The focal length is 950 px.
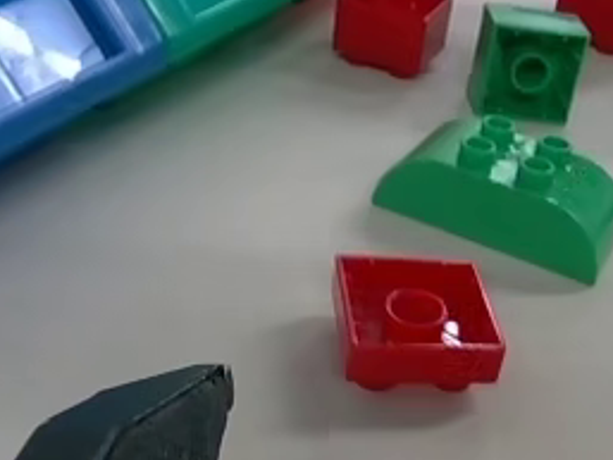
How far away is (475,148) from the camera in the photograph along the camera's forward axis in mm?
249

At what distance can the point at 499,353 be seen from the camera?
185mm

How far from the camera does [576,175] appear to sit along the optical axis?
0.246 m

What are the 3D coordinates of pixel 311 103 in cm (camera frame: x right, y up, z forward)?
(0.3, 4.0, 31.1)

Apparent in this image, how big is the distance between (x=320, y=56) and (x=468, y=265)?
0.505 ft

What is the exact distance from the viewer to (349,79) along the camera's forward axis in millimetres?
330

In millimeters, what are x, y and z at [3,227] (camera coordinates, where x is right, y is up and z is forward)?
(-69, 0, 235)

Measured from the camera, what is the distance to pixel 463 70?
0.347 meters

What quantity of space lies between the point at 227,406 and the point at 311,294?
116 millimetres

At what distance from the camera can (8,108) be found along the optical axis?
8.38 inches

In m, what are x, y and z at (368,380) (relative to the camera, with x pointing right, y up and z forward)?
(0.012, -0.030, 0.189)

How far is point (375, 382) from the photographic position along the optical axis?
18.9cm

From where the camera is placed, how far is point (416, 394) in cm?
19.4

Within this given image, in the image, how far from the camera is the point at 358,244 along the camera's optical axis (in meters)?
0.243
